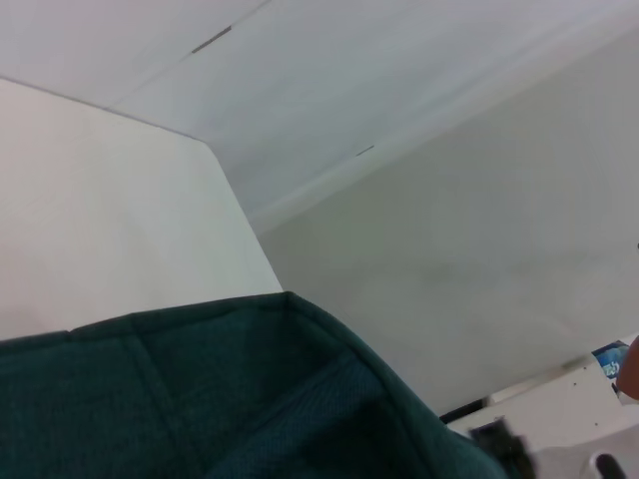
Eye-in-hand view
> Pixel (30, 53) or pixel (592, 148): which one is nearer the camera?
When pixel (30, 53) and pixel (592, 148) are compared by distance to the camera, the closer is pixel (30, 53).
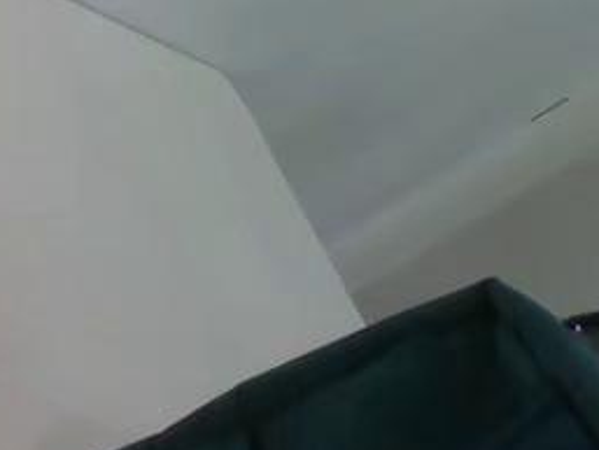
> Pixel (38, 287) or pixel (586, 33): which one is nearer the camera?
When pixel (38, 287) and pixel (586, 33) are compared by distance to the camera, the closer is pixel (38, 287).
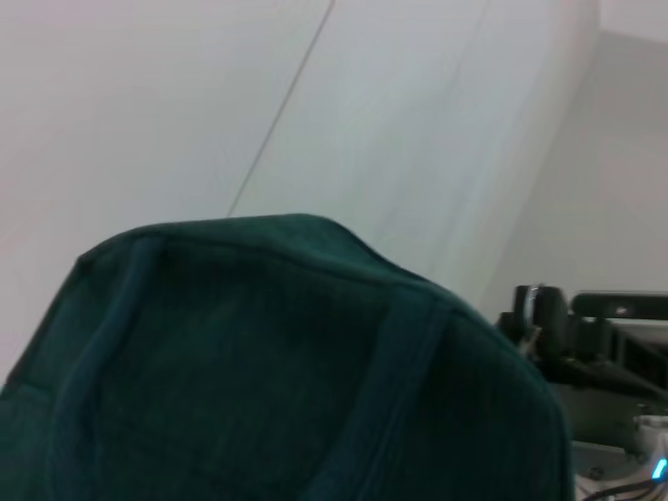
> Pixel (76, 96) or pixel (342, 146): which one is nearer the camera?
When pixel (76, 96) and pixel (342, 146) are compared by distance to the camera, the closer is pixel (76, 96).
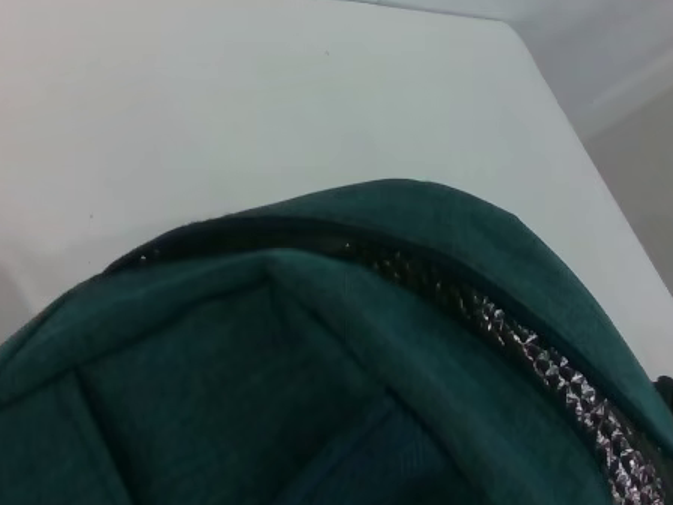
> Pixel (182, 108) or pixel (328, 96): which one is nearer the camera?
When pixel (182, 108) and pixel (328, 96) are compared by distance to the camera, the closer is pixel (182, 108).
